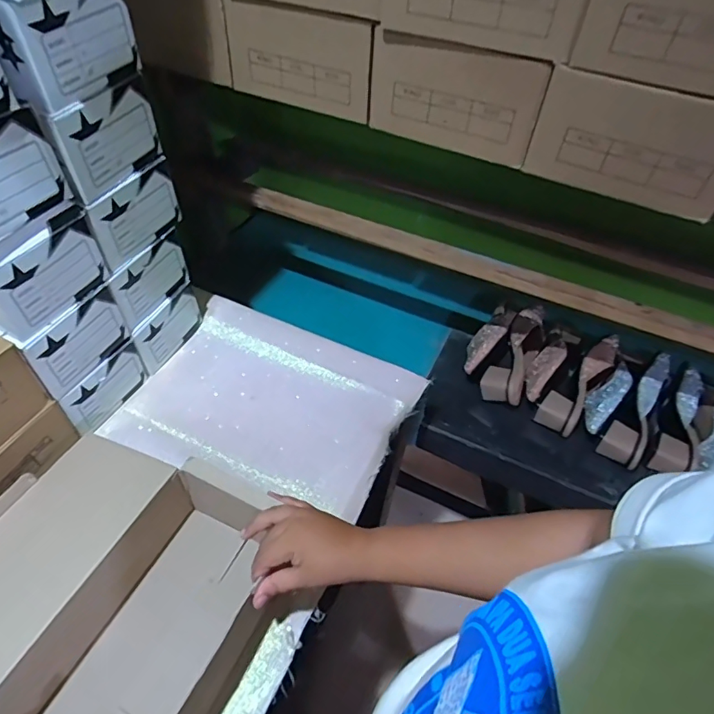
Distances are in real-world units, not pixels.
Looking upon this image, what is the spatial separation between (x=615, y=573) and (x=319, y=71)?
1.943 ft

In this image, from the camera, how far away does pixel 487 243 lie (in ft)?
3.54

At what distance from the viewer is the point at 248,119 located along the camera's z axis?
1.07 meters

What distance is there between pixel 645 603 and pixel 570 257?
0.94 metres

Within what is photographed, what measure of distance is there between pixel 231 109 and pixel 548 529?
3.383 feet

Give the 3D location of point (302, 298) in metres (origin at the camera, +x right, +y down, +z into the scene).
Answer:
(-0.117, -0.125, 1.074)

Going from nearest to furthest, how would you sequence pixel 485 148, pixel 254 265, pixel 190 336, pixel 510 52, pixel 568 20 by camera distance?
pixel 568 20 → pixel 510 52 → pixel 485 148 → pixel 190 336 → pixel 254 265

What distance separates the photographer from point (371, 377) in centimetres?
73.3

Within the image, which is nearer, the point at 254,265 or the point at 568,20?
the point at 568,20

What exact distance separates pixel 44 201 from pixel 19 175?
0.03m

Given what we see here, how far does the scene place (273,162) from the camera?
3.729ft

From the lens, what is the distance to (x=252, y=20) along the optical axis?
1.918 ft

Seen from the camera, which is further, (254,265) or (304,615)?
(254,265)

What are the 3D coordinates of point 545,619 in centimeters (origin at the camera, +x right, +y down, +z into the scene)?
(8.4, 11.7, 22.2)

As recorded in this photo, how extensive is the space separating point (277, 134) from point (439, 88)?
2.041 feet

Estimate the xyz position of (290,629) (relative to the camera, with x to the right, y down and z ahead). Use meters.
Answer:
(-0.069, 0.286, 0.523)

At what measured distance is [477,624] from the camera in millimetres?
261

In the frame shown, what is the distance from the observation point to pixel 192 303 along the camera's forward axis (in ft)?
2.46

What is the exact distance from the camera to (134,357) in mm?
675

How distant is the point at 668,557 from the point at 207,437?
1.908ft

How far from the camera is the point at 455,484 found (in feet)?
3.99

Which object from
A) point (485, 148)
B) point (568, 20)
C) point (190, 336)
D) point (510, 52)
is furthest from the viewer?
point (190, 336)

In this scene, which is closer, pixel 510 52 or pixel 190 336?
pixel 510 52
